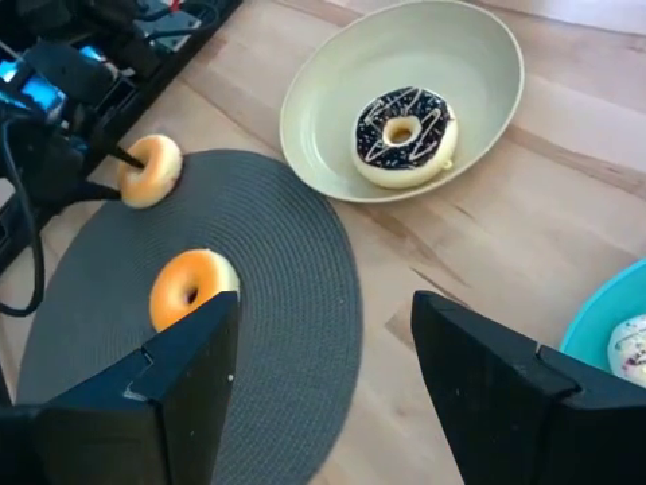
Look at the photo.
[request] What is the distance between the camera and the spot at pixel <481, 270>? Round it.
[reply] The depth is 30 centimeters.
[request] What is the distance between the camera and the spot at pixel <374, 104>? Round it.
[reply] The depth is 35 centimeters.
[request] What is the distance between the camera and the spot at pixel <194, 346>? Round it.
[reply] The depth is 7 centimeters.
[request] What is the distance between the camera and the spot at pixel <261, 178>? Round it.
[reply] The depth is 41 centimeters.
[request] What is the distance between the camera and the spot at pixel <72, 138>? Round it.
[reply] The depth is 39 centimeters.
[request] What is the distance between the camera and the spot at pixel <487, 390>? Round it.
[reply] The depth is 8 centimeters.
